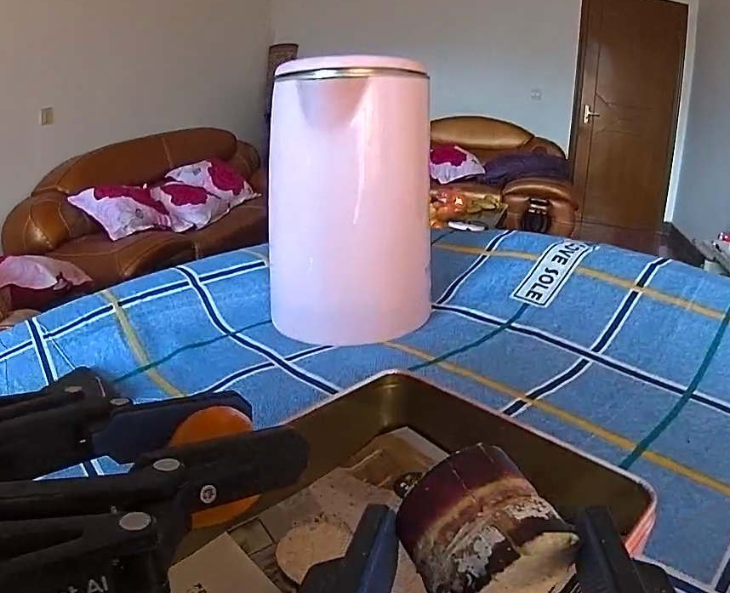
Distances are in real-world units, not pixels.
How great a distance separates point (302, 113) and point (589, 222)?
4.245 m

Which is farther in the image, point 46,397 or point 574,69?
point 574,69

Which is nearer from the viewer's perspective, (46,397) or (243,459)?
(243,459)

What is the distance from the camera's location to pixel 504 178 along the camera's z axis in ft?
11.105

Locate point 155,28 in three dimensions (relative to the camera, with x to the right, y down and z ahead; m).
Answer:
(-1.511, -1.846, 3.041)

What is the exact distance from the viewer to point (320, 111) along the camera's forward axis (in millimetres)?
347

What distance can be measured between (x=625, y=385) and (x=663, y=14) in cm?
444.1

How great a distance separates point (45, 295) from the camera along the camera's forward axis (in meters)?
1.275

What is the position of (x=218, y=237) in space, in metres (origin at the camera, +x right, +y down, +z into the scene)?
(-0.691, -0.286, 2.377)

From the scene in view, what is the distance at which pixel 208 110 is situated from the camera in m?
3.711

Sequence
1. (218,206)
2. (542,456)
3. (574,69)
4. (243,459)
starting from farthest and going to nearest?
(574,69), (218,206), (542,456), (243,459)

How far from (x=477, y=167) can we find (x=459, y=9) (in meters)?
1.525

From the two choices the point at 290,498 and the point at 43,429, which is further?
the point at 290,498

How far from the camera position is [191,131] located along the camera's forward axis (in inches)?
125.39

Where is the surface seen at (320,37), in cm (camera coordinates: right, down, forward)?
(-49.1, -226.4, 417.5)

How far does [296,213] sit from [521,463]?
9.80 inches

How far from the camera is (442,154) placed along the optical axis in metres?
3.562

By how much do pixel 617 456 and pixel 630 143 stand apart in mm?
4312

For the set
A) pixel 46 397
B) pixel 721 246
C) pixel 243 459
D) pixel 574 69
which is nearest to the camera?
pixel 243 459

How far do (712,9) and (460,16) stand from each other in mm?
1979

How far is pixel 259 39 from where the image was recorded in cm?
407.6

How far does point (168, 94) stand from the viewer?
10.831ft

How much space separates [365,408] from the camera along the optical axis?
0.262 m
